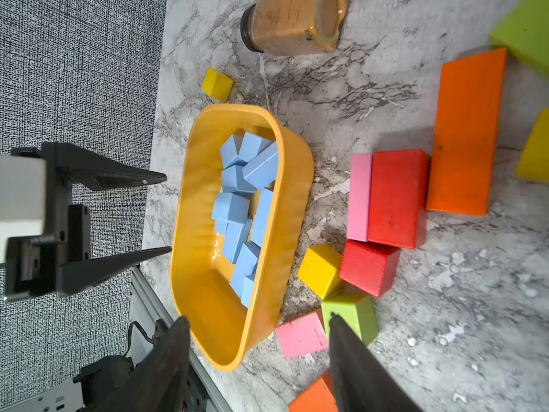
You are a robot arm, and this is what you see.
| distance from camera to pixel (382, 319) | 0.194 meters |
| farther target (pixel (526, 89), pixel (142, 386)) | pixel (526, 89) |
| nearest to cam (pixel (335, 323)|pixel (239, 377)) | pixel (335, 323) |
